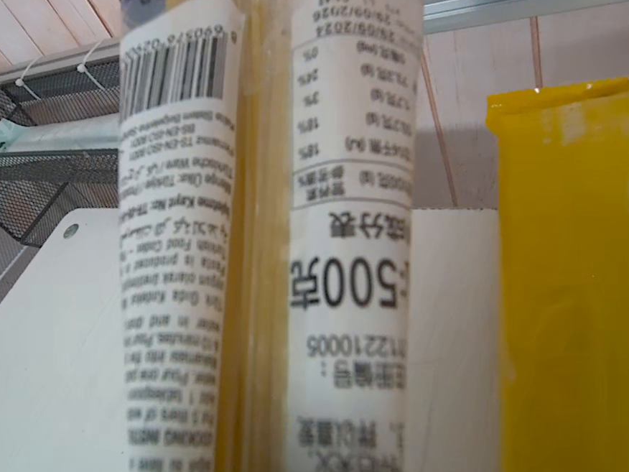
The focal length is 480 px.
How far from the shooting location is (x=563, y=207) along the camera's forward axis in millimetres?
150

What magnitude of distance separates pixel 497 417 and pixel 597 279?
44mm

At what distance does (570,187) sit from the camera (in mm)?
153

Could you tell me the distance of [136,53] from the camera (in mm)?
79

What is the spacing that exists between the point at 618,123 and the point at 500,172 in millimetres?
35

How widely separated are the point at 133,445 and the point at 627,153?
6.01 inches

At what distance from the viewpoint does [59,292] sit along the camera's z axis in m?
0.26

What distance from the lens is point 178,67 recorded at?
0.249ft

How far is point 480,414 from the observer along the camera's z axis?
0.483 ft

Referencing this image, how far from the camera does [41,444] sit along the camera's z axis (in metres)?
0.20

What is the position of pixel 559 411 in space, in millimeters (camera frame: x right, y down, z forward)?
(55, 37, 121)

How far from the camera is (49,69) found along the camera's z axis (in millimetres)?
437

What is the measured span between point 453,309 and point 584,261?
4.3cm

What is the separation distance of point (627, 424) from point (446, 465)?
0.05 meters

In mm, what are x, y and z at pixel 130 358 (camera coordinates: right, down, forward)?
(-26, 16, 65)

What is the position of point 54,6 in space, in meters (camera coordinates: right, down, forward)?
(-0.253, -0.208, 0.425)

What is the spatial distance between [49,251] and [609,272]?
293 millimetres

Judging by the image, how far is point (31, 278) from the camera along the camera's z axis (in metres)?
0.28
